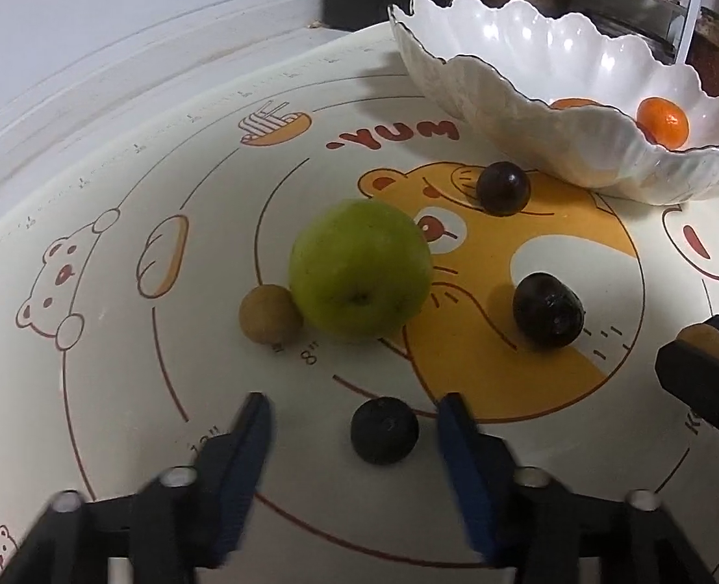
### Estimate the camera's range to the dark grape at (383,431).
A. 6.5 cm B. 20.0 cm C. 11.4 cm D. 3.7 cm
C

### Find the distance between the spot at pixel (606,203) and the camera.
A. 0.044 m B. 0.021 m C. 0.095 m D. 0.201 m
D

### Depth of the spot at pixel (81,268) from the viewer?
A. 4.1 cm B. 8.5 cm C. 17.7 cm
C

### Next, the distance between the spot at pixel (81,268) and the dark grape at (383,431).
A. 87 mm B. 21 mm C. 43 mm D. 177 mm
D

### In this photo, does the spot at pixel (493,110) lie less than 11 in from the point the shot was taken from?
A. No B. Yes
B

